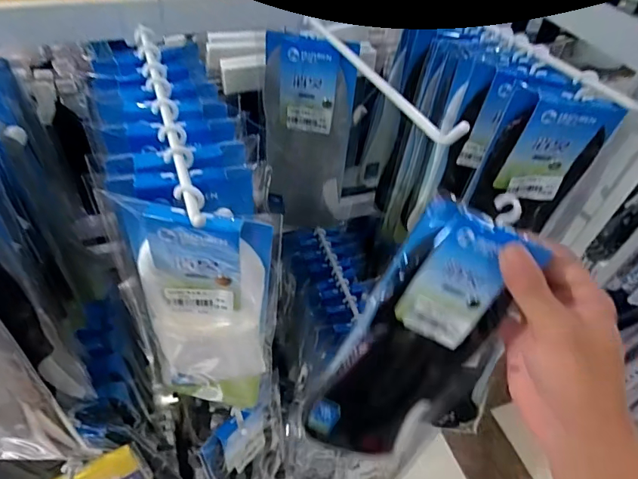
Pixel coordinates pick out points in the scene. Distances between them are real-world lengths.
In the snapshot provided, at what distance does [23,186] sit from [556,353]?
37.8cm

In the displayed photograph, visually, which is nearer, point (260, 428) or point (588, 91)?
point (588, 91)

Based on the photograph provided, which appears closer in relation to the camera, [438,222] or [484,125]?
[438,222]

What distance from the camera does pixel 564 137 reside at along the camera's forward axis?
0.37 m

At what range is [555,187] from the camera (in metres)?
0.41

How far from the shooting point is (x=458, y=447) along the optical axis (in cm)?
151.0

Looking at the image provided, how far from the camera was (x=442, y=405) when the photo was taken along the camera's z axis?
678mm

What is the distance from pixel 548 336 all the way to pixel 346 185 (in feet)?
1.35

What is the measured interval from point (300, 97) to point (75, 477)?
0.41 m

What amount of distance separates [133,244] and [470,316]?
0.23 m

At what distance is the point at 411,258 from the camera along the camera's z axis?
0.32 meters

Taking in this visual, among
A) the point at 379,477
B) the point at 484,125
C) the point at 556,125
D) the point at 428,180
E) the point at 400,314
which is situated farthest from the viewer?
the point at 379,477

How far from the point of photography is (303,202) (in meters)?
0.54

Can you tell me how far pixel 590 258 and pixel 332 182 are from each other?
136.5 centimetres

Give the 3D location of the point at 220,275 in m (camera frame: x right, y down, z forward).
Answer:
(-0.062, 0.023, 0.283)

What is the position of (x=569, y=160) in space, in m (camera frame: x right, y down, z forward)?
(0.210, -0.066, 0.390)

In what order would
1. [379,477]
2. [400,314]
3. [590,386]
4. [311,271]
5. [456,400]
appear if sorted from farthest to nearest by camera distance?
1. [379,477]
2. [456,400]
3. [311,271]
4. [400,314]
5. [590,386]

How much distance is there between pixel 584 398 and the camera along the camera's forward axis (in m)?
0.27

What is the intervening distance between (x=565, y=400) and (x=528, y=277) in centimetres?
7.5

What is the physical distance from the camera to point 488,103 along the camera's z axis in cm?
40.0

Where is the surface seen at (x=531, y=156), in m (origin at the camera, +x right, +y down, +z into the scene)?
(0.176, -0.070, 0.386)

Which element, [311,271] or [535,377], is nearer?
[535,377]

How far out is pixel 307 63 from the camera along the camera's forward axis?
16.68 inches
